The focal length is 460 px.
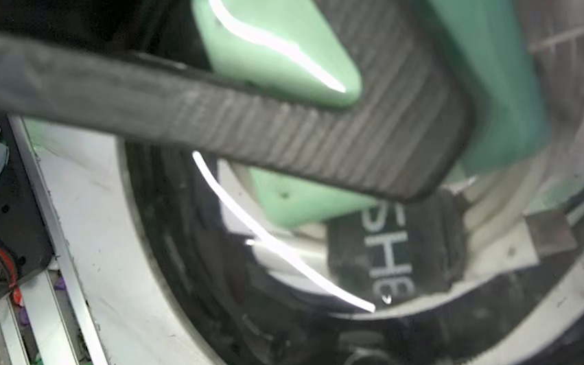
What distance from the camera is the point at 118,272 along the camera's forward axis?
0.353 meters

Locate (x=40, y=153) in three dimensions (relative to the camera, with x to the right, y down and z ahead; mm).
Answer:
(-187, -24, 388)

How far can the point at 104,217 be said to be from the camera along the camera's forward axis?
364 millimetres

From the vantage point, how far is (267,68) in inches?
2.48

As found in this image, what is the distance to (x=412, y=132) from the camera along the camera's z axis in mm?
58

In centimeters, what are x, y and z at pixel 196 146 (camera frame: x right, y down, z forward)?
(-1.2, -0.5, 6.4)

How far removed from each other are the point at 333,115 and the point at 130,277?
318 millimetres

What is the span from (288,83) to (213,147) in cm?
1.3

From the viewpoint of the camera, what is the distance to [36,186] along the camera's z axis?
0.384 metres

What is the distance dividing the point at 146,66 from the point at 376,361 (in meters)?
0.053

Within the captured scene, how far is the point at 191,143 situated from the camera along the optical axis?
0.209 ft

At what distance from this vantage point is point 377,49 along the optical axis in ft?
0.185

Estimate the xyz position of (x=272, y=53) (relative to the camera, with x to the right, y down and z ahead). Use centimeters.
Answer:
(-0.2, -1.6, 6.2)

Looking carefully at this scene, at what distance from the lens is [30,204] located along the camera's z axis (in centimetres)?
37.6

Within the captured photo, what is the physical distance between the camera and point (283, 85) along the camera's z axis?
0.206 ft
